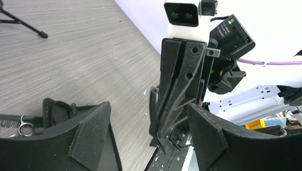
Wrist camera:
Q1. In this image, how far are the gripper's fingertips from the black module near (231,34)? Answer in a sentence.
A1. Measured from the fingertips, the black module near (231,34) is 0.180 m away.

